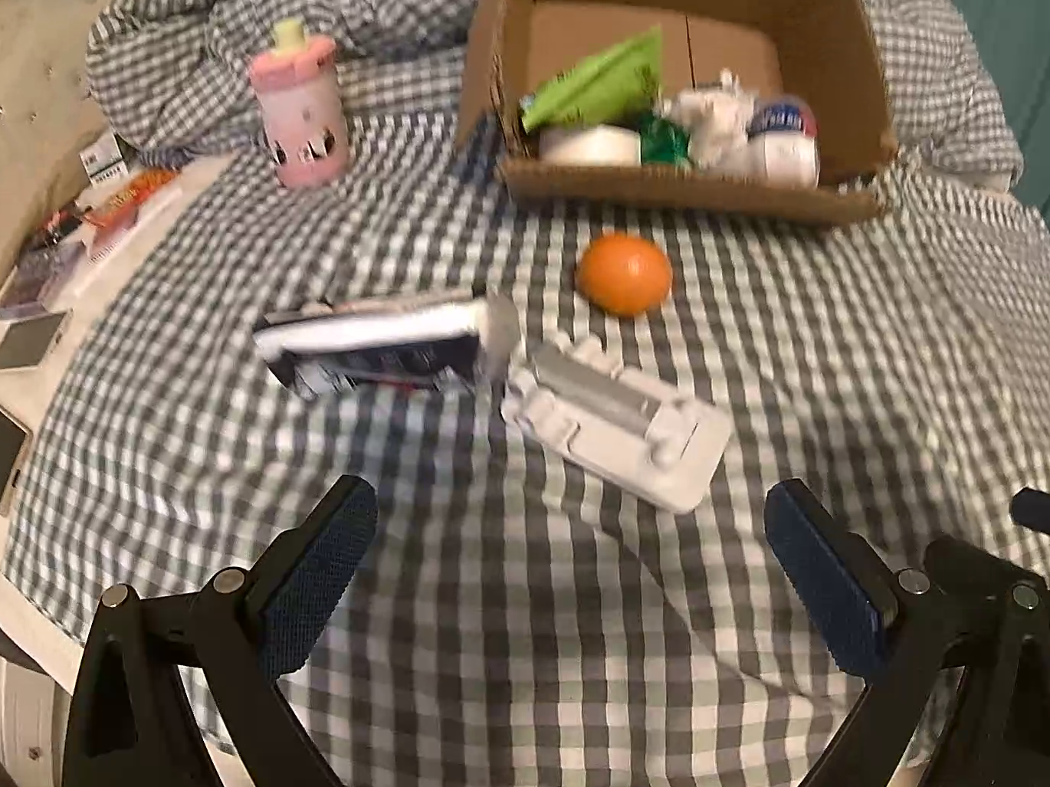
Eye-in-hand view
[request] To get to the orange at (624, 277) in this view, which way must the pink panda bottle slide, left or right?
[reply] right
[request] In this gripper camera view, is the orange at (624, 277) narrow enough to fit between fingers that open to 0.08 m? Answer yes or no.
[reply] yes
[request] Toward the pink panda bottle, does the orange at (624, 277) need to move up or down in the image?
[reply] up
